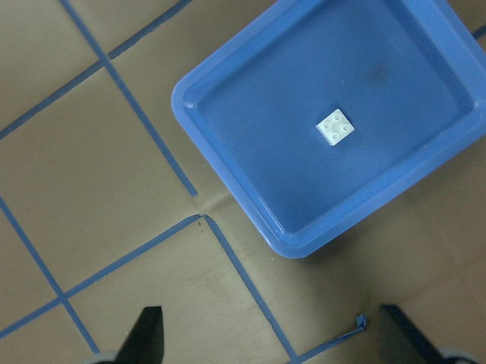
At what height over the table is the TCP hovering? 12.1 inches
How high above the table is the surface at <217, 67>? 1.2 inches
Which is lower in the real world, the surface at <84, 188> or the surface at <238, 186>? the surface at <84, 188>
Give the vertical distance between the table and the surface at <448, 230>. 0.0 inches
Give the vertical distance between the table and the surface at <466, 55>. 0.9 inches
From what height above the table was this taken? 18.2 inches
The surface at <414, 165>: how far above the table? 0.8 inches
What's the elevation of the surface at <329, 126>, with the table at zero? 0.9 inches
